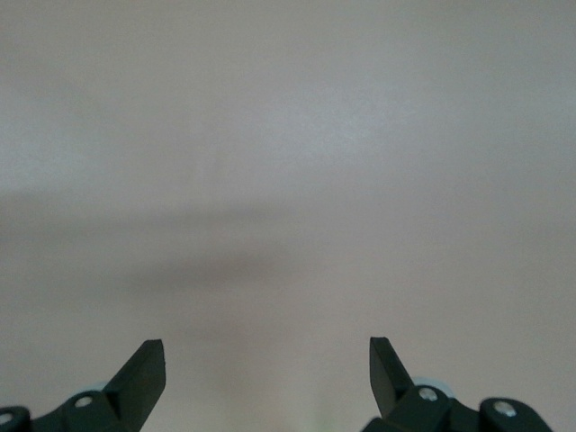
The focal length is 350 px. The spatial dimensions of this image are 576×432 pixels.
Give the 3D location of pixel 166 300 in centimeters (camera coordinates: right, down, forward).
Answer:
(-22.6, 15.2, 63.6)

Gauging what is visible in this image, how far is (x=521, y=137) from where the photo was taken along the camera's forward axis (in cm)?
59.9

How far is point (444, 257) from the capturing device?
630 mm

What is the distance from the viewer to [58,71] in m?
0.57

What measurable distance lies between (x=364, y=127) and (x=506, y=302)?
42.2 centimetres

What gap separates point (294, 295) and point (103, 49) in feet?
1.75

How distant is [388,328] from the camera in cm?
65.0

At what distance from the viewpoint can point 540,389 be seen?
674mm

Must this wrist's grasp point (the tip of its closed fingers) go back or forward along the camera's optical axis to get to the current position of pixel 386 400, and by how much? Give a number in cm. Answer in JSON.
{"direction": "back", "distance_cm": 3.9}

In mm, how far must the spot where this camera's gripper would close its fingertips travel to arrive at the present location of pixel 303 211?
459

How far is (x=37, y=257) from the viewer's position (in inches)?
24.45

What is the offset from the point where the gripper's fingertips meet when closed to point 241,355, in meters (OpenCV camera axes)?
(-0.081, 0.200, 0.491)

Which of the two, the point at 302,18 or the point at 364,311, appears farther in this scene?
the point at 364,311

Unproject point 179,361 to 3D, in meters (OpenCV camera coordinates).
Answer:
(-0.209, 0.272, 0.654)

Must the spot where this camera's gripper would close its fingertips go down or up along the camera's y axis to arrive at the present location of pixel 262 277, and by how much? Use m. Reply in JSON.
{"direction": "down", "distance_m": 0.049}

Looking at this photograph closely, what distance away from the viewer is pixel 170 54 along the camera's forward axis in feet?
1.88

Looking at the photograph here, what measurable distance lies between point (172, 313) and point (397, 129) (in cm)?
52.0

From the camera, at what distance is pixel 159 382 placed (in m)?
0.14

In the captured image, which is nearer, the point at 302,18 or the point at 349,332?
the point at 302,18

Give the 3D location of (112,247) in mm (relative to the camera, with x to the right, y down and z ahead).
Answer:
(-318, 55, 621)

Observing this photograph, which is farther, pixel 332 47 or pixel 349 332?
pixel 349 332

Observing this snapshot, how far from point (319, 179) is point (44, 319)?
0.57 metres

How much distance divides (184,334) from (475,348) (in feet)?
1.81

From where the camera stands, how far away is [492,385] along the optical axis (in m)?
0.67

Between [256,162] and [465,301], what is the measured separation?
461 mm
